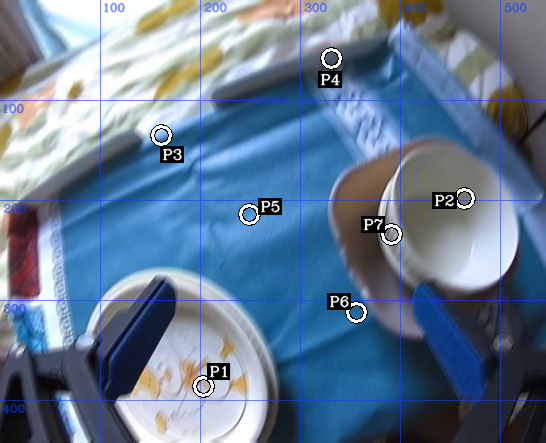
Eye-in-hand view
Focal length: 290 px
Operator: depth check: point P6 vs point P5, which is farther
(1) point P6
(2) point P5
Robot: (2) point P5
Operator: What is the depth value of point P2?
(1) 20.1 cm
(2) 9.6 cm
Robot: (1) 20.1 cm
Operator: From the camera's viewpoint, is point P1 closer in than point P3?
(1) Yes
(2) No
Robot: (1) Yes
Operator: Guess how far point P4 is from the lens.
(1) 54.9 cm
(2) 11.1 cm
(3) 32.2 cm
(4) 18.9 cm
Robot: (3) 32.2 cm
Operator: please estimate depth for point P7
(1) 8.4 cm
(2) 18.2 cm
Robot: (2) 18.2 cm
